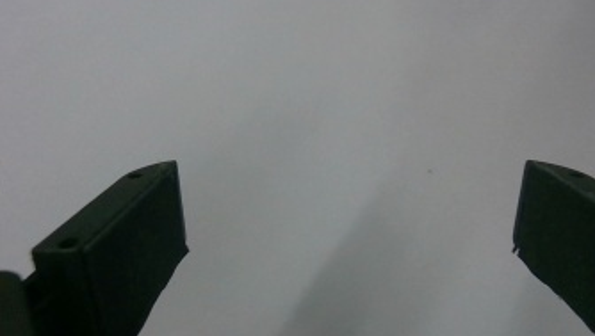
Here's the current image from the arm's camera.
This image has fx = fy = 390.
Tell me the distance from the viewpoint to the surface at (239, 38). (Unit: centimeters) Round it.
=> 25 cm, roughly.
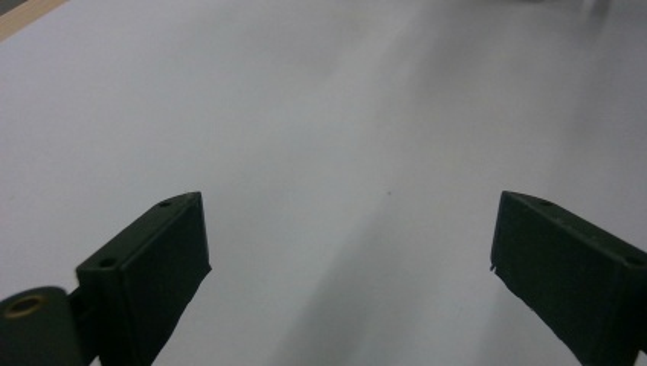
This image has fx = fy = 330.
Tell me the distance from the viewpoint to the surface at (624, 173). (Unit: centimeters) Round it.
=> 18 cm, roughly.
